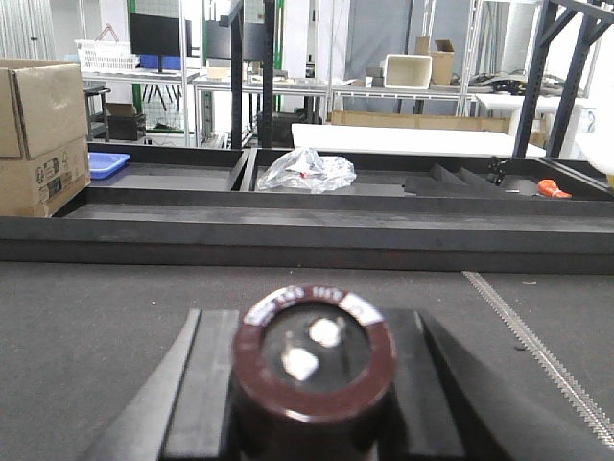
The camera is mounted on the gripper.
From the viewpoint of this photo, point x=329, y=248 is 76.3 centimetres away.
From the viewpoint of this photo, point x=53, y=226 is 72.3 centimetres away.
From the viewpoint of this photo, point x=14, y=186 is 73.3 centimetres away.
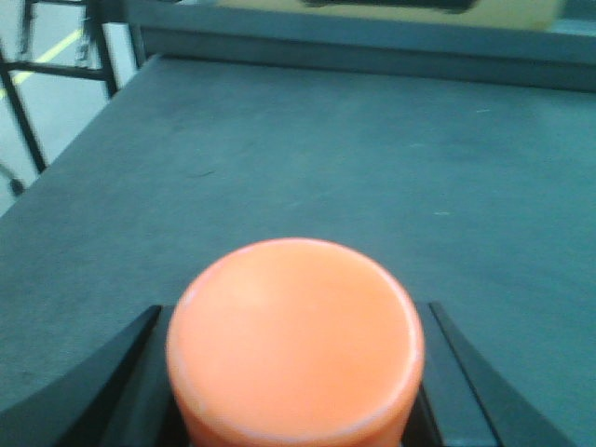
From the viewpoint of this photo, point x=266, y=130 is 55.9 centimetres away.
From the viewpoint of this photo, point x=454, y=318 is 35.7 centimetres away.
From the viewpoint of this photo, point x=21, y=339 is 33.8 centimetres away.
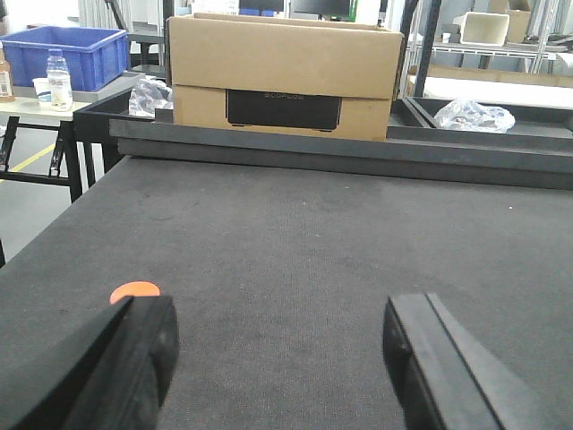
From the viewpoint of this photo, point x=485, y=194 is 90.0 centimetres away.
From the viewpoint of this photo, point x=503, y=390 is 7.7 centimetres away.
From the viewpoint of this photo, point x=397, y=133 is 122.4 centimetres away.
